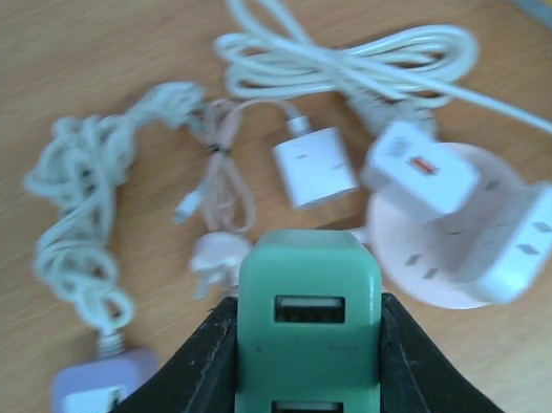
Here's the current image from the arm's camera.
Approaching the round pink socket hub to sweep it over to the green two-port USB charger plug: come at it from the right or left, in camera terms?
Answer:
right
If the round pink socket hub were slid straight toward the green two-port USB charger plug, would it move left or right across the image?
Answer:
left
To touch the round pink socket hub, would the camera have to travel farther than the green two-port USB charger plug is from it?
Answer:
yes
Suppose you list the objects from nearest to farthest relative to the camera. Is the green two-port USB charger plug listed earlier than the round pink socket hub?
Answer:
yes
